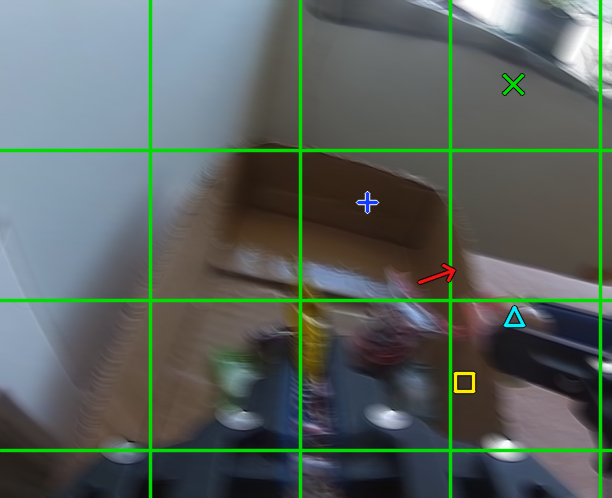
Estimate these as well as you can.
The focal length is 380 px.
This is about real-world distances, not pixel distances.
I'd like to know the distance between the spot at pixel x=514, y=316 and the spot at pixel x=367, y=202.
About 0.179 meters.
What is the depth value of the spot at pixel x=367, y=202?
About 0.293 meters.
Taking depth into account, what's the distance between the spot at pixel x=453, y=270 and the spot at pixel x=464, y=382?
About 0.080 meters.
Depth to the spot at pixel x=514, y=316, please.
About 0.129 meters.
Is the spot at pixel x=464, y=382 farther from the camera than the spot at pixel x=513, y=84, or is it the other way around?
The spot at pixel x=513, y=84.
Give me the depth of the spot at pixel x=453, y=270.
About 0.234 meters.
